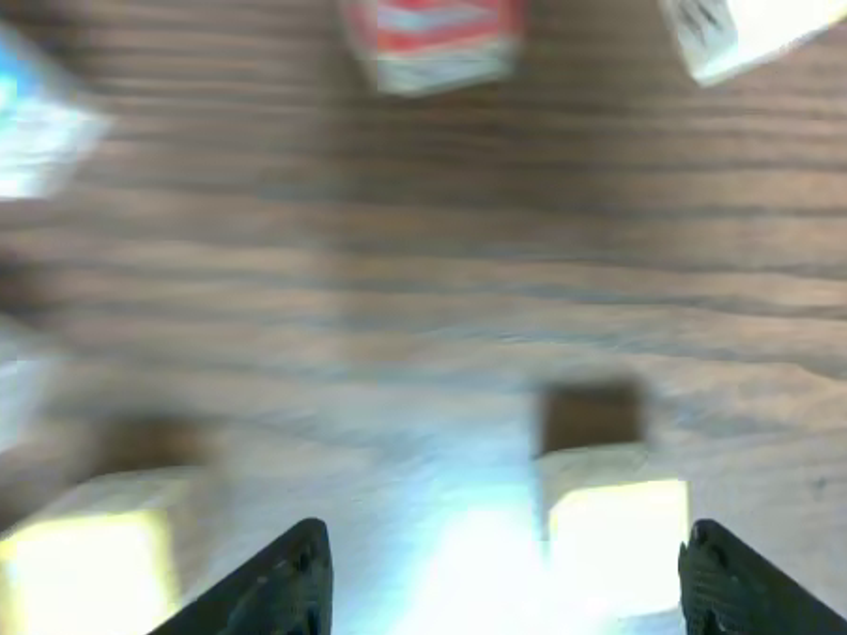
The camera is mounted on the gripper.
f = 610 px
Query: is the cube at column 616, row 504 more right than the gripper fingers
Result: yep
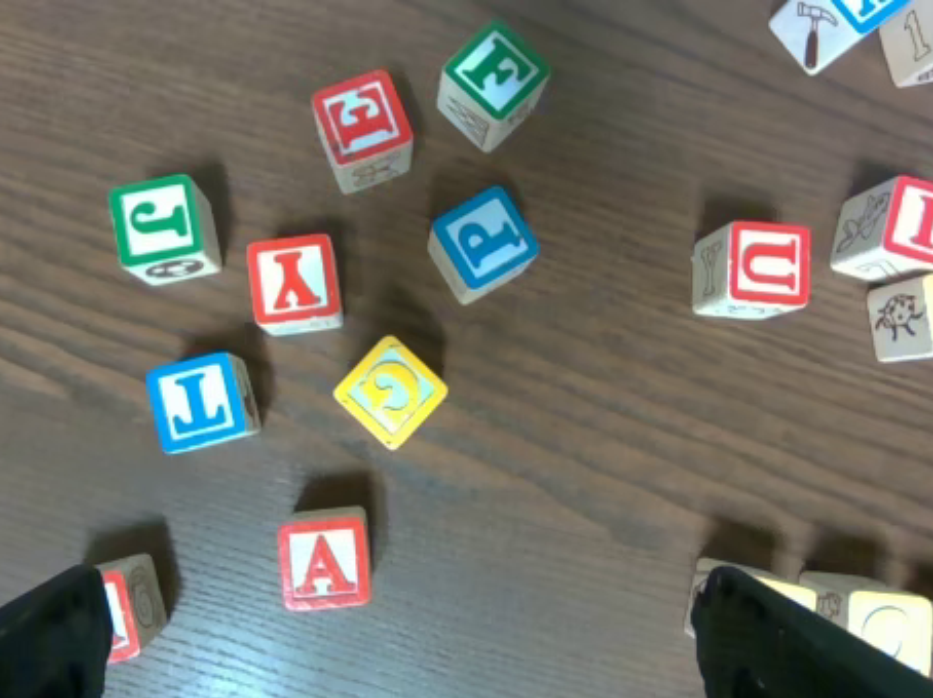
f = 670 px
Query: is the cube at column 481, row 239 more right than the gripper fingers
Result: yep
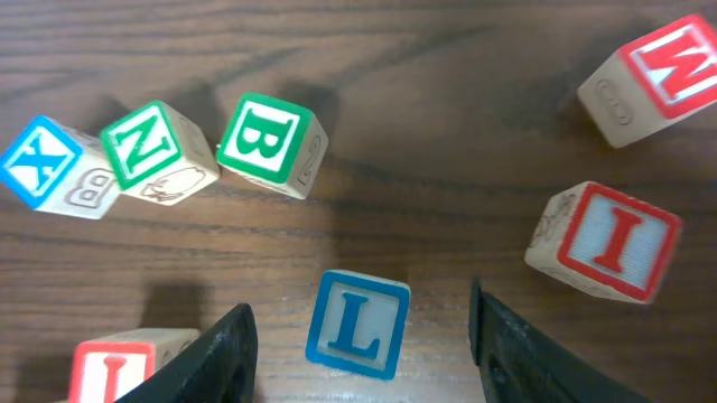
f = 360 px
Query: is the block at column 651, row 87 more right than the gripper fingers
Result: yep
